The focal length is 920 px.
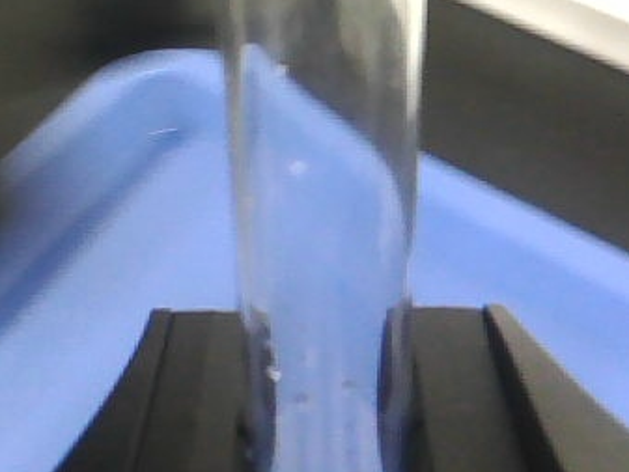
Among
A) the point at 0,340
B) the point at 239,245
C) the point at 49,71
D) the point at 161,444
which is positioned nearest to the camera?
the point at 161,444

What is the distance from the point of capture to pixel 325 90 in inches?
3.80

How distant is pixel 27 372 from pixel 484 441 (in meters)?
0.307

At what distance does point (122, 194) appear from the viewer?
40.8 centimetres

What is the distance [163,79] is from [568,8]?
0.581 feet

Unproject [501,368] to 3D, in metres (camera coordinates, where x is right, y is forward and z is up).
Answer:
(0.019, 0.096, -0.013)

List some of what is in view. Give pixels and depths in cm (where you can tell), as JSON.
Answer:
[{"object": "blue tray", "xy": [628, 364], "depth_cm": 34.3}, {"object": "clear tube", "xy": [312, 66]}]

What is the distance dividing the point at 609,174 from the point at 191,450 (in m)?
0.356

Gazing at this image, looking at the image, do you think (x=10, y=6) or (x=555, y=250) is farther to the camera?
(x=555, y=250)

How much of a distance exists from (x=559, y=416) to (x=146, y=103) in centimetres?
34.2

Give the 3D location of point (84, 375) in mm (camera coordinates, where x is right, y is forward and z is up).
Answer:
(-88, 364, -53)

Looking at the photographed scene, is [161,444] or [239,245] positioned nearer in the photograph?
[161,444]

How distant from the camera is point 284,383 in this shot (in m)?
0.104

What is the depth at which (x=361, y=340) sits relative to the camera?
0.349 feet

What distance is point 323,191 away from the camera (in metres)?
0.103

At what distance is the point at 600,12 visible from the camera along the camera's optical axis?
38.2cm

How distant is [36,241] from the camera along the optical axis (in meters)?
0.382

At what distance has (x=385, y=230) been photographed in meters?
0.106
